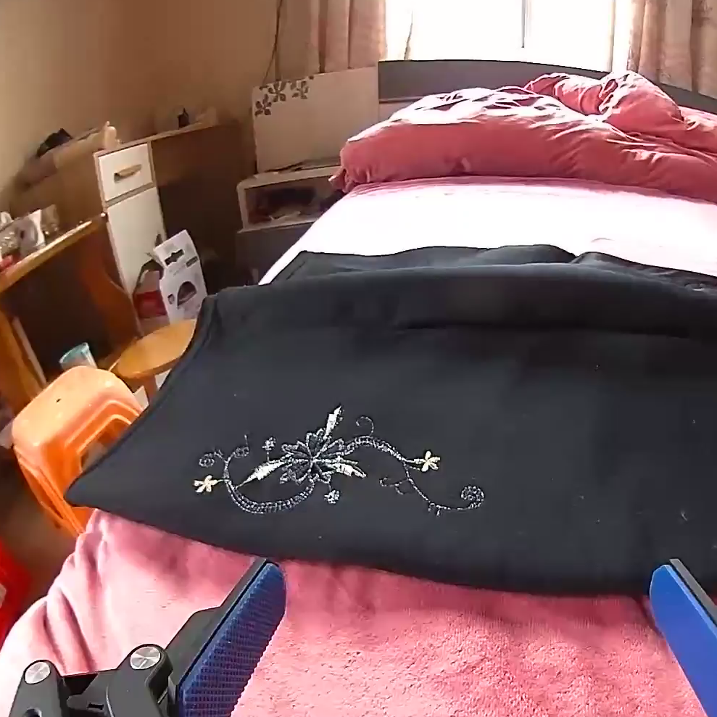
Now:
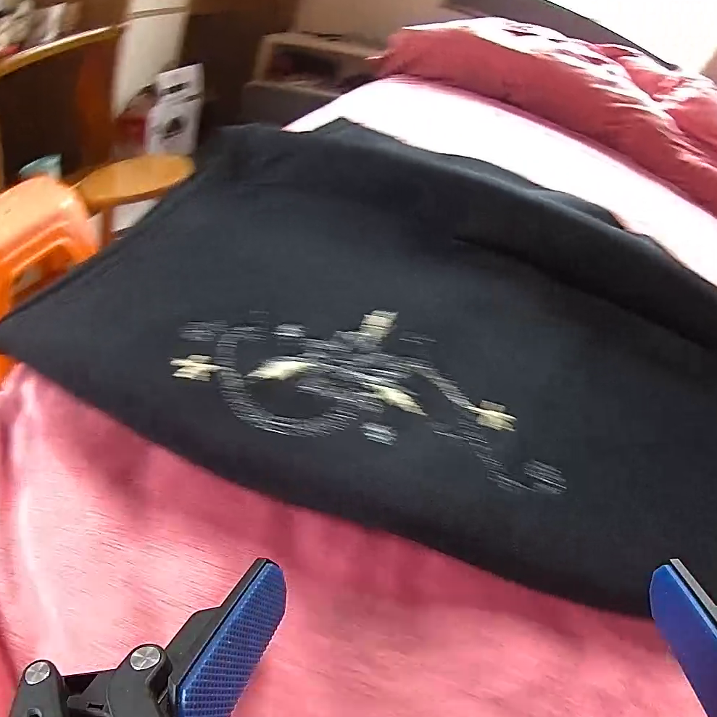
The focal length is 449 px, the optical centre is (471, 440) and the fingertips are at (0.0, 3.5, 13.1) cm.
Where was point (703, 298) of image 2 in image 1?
[636, 292]
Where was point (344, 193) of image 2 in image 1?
[303, 324]
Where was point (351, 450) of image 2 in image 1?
[318, 514]
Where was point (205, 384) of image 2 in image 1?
[217, 493]
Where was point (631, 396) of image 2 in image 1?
[569, 406]
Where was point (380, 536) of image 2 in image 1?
[345, 570]
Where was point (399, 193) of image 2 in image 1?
[342, 309]
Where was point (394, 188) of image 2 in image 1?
[338, 307]
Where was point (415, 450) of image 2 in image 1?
[364, 503]
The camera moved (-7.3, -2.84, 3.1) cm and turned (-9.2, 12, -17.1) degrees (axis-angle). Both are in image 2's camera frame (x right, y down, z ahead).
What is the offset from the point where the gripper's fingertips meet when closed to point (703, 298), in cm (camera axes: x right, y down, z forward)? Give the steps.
In image 1: (636, 292)
Lens distortion: too large to triangulate
Depth by eye ~ 27.8 cm
Right of the camera ~ 16.6 cm
Down from the camera ~ -10.1 cm
Offset = (right, down, depth) - fingertips = (16.6, -10.1, 27.8) - (0.0, 3.5, 13.1) = (16.6, -13.6, 14.7) cm
Between the fingers? no
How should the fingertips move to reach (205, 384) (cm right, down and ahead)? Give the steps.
In image 1: (217, 493)
Lens distortion: too large to triangulate
Depth by eye ~ 14.1 cm
Right of the camera ~ -9.6 cm
Down from the camera ~ -2.0 cm
Offset = (right, down, depth) - fingertips = (-9.6, -2.0, 14.1) - (0.0, 3.5, 13.1) = (-9.6, -5.5, 1.0) cm
Between the fingers? no
